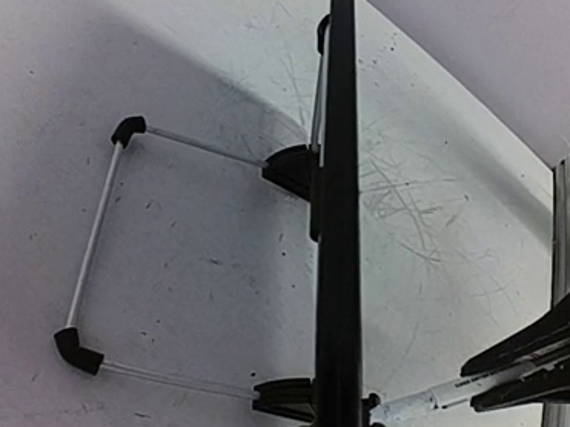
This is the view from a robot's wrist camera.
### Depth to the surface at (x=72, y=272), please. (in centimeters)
About 25.2 cm.

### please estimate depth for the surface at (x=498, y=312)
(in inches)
About 16.2 in.

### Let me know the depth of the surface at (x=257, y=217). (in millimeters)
About 338 mm.

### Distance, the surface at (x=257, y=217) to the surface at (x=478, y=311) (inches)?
About 7.8 in.

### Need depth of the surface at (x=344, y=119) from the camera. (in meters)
About 0.091 m.

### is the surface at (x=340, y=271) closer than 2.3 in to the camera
No.

